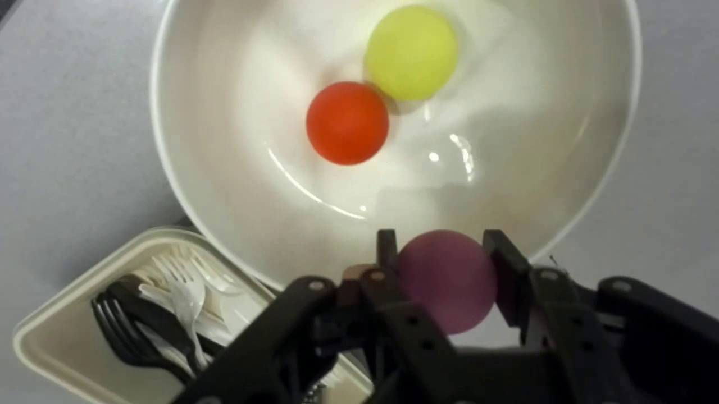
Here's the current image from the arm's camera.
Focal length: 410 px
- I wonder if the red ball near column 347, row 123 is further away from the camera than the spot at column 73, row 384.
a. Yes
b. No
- b
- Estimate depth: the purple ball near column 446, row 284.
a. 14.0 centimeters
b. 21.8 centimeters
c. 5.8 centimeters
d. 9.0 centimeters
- a
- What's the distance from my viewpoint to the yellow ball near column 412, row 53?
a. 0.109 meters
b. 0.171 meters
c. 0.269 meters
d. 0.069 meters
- b
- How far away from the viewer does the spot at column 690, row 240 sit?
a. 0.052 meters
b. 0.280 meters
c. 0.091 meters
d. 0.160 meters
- b
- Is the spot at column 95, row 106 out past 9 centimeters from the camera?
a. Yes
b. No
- a
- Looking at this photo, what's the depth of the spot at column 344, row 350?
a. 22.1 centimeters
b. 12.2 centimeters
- b
